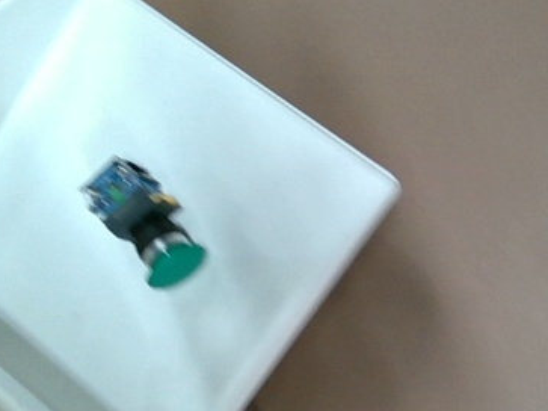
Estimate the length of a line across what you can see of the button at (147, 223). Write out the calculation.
Real size ~ 8.3 cm
Edges: (104, 168), (189, 276)
Size in pixels = sqrt((189 - 104)**2 + (276 - 168)**2) = 137 px
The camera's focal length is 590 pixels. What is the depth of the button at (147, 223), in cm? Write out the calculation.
Distance from the camera = focal length * real size / size in pixels = 590 * 8.3 / 137 = 35.7 cm
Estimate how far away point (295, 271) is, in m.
0.349
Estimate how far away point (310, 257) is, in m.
0.347
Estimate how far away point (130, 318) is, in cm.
37.1
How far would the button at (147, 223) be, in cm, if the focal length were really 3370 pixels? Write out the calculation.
Distance from the camera = focal length * real size / size in pixels = 3370 * 8.3 / 137 = 204.2 cm
